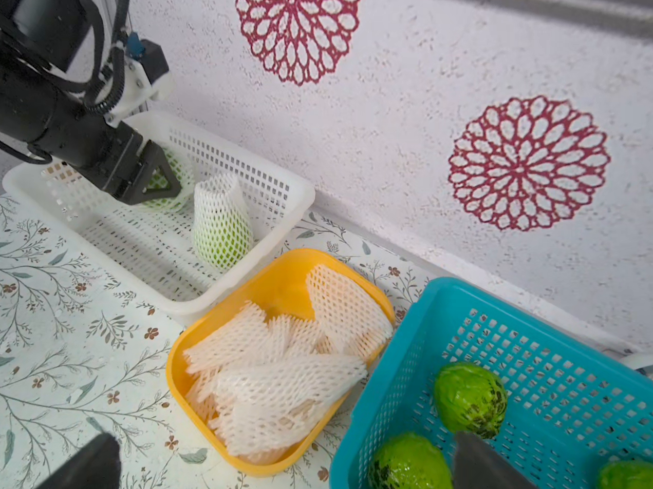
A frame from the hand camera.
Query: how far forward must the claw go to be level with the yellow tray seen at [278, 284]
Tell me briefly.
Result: Estimated 337 mm.
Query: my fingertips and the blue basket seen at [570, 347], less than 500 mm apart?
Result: yes
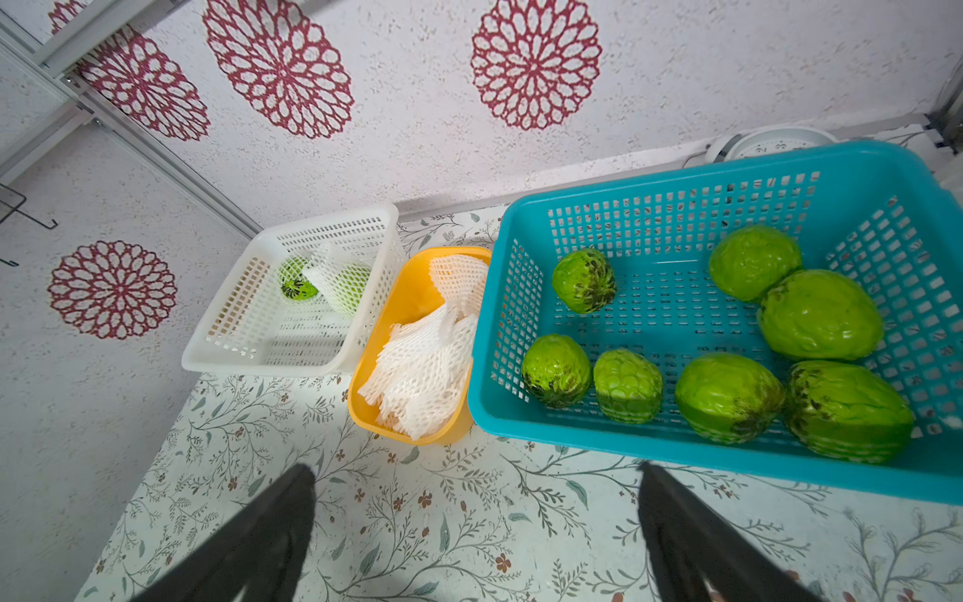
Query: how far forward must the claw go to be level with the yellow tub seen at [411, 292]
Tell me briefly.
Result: Estimated 395 mm.
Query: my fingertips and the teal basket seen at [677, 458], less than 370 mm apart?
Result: yes
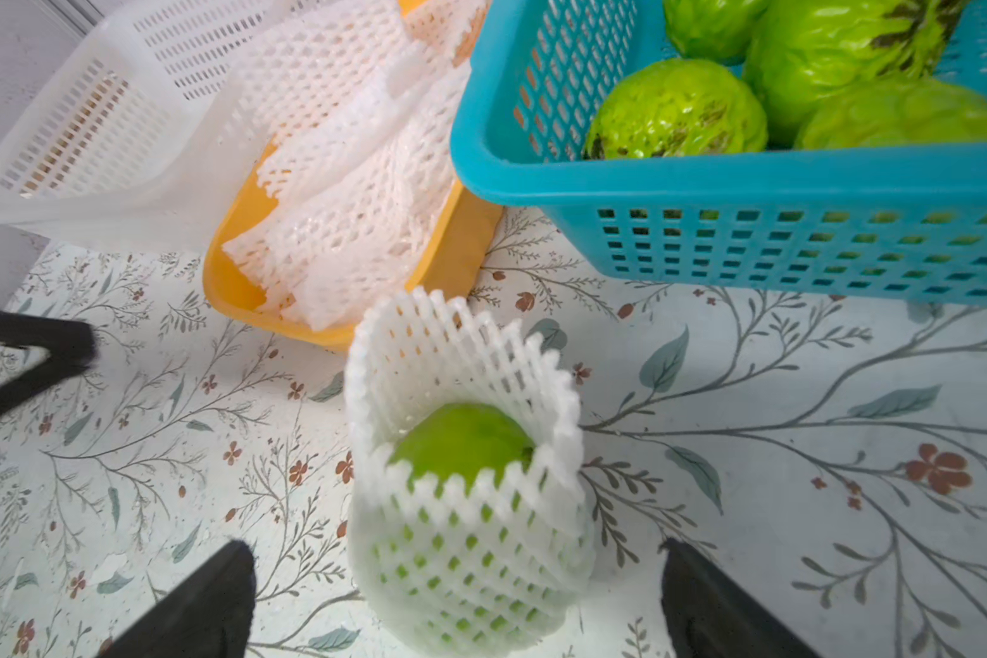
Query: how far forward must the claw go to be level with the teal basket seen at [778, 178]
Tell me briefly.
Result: Estimated 43 mm.
